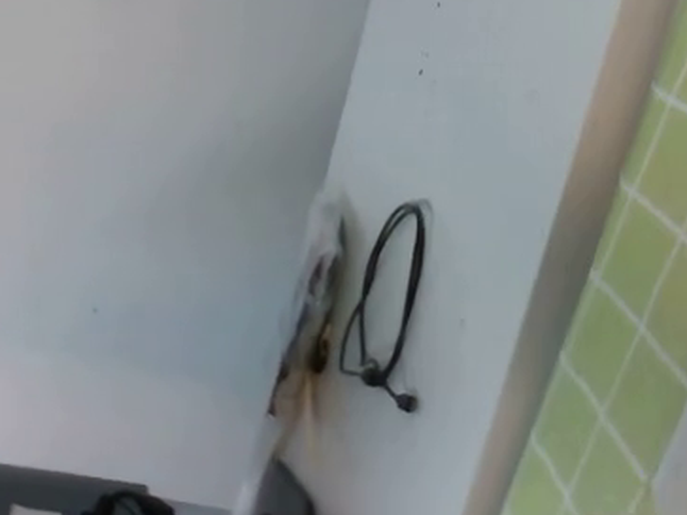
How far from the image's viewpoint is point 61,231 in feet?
3.401

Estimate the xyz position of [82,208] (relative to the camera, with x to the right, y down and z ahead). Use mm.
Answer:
(-232, -43, 1032)

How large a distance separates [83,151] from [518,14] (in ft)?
1.622

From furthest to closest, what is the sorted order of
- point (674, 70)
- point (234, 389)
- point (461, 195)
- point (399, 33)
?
1. point (234, 389)
2. point (399, 33)
3. point (461, 195)
4. point (674, 70)

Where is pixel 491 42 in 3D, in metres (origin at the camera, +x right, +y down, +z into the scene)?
(0.087, -0.126, 0.671)

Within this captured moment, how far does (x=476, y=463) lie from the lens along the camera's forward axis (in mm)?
568

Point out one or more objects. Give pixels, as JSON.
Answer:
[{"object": "black cord", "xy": [387, 302]}]

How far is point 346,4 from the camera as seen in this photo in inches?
39.10

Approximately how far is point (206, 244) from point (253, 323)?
0.314ft

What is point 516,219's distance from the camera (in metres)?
0.580

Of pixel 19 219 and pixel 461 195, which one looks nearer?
pixel 461 195

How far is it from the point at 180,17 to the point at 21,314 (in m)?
0.311

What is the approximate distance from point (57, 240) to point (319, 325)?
0.273 meters

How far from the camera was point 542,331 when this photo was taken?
0.550m

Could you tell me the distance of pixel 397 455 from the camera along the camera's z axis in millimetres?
687

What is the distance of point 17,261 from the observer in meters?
1.042

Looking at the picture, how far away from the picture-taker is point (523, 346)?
552 millimetres

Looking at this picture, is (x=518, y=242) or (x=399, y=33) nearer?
(x=518, y=242)
